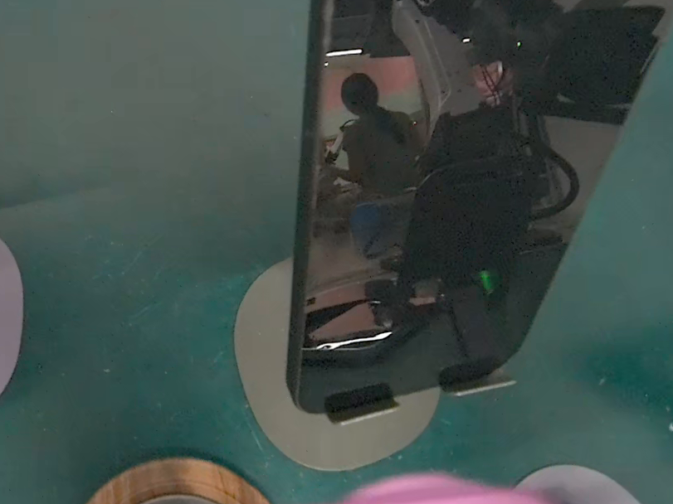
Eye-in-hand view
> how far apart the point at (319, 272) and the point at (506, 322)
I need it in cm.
6.1
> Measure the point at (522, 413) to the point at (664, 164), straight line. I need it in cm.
13.2
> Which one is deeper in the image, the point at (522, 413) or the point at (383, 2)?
point at (522, 413)
